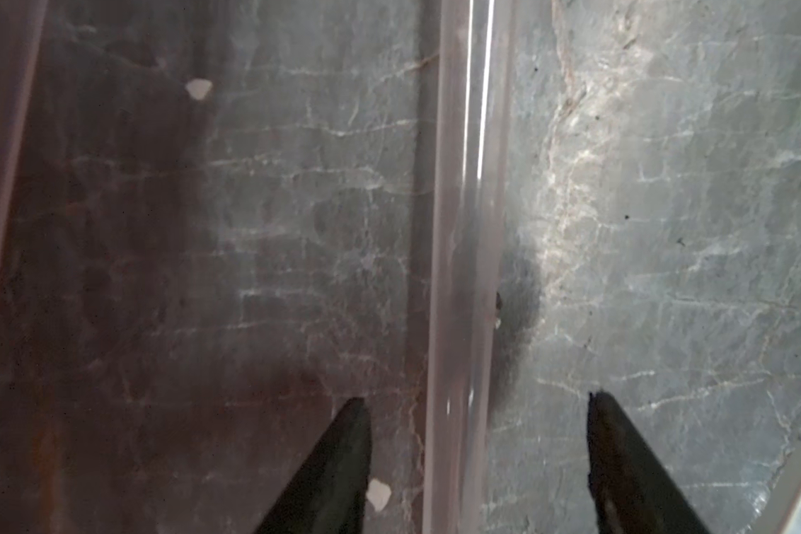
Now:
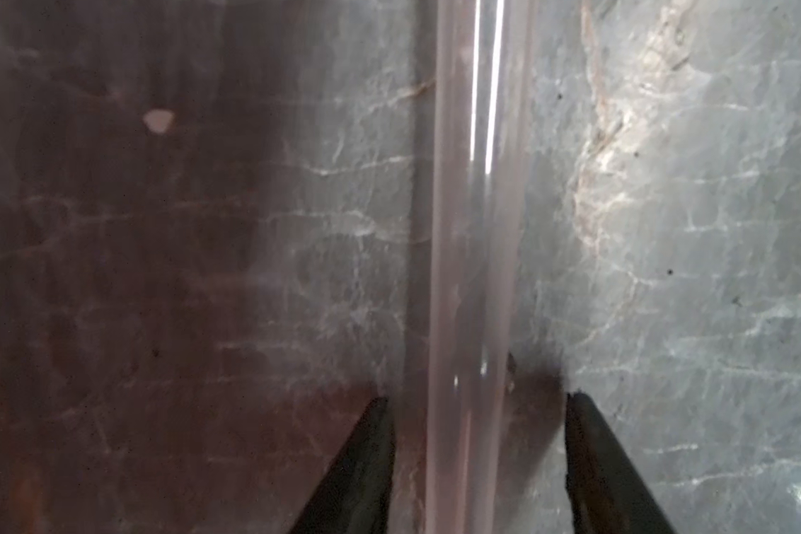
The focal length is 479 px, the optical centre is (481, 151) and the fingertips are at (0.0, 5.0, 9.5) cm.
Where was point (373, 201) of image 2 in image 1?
[382, 158]
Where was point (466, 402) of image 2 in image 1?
[462, 342]
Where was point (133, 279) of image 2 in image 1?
[165, 233]
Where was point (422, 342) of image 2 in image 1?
[423, 284]
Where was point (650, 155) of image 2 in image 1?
[608, 118]
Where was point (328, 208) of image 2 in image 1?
[343, 165]
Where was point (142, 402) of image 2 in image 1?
[166, 350]
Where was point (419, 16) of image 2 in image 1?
[423, 2]
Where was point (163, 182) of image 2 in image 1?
[199, 143]
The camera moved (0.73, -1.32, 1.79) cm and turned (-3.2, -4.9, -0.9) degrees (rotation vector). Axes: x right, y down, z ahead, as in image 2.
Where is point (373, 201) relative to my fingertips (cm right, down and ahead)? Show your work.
In image 1: (382, 158)
Lens distortion: small
Corrected for the turn = (382, 158) rotated by (3.2, 4.9, 0.9) degrees = (424, 130)
Shift in y = 130 - 201 = -71 px
Pixels from centre = 130 - 151 = -21 px
Depth = (focal length * move down - pixels from centre * move ahead) / shift = (479 * (-1.32) - (-21) * 1.79) / (-71) = (-632.28 - (-37.59)) / (-71) = -594.69 / (-71) = 8.4 cm
Right of the camera = (x - centre x) * depth / focal length = (373 - 481) * 8.4 / 479 = -1.9 cm
Down from the camera = (y - centre y) * depth / focal length = (201 - 151) * 8.4 / 479 = 0.9 cm
Offset = (right, down, depth) - fingertips = (-1.9, 0.9, 8.4) - (0.0, 5.0, 9.5) = (-1.9, -4.1, -1.1) cm
If I closed now, would that point be between the fingertips? no
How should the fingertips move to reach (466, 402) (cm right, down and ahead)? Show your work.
In image 1: (462, 342)
Lens distortion: small
Corrected for the turn = (462, 342) rotated by (3.2, 4.9, 0.9) degrees = (500, 312)
Shift in y = 312 - 402 = -90 px
Pixels from centre = 312 - 151 = 161 px
Depth = (focal length * move down - pixels from centre * move ahead) / shift = (479 * (-1.32) - 161 * 1.79) / (-90) = (-632.28 - 288.19) / (-90) = -920.47 / (-90) = 10.2 cm
Right of the camera: about -0.3 cm
Down from the camera: about 5.0 cm
Offset = (right, down, depth) - fingertips = (-0.3, 5.0, 10.2) - (0.0, 5.0, 9.5) = (-0.3, 0.0, 0.7) cm
If I closed now, would that point be between the fingertips? maybe
